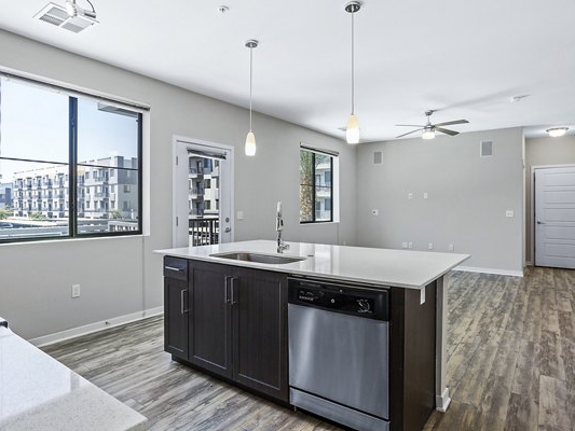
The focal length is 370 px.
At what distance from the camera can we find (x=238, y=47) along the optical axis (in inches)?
135

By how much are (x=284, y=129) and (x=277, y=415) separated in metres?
4.84

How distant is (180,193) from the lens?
456 centimetres

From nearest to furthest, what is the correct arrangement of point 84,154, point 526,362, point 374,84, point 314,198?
point 526,362
point 84,154
point 374,84
point 314,198

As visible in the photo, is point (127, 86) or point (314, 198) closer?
point (127, 86)

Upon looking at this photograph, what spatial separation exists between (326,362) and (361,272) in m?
0.55

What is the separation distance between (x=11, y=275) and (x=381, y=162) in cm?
695

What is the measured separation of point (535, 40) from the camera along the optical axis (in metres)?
3.27

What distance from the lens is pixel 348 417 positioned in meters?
2.03

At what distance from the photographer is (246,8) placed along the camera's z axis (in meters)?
2.76

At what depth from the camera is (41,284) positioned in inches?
131

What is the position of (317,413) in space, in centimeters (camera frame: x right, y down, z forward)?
(18, 115, 216)

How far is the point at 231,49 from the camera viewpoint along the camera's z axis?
3459 mm

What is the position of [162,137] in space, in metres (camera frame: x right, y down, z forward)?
(-1.46, -0.91, 4.32)

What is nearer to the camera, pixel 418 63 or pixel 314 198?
pixel 418 63

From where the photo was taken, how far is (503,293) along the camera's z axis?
5377 mm

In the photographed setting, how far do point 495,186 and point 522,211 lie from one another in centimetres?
63

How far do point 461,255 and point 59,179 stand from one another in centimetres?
361

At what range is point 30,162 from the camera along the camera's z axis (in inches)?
131

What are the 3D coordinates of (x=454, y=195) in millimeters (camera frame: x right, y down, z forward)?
(3300, -394, 7311)

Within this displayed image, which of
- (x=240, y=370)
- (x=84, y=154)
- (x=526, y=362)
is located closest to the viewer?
(x=240, y=370)

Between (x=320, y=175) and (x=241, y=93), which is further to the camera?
(x=320, y=175)

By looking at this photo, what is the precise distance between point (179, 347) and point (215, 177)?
2692 mm
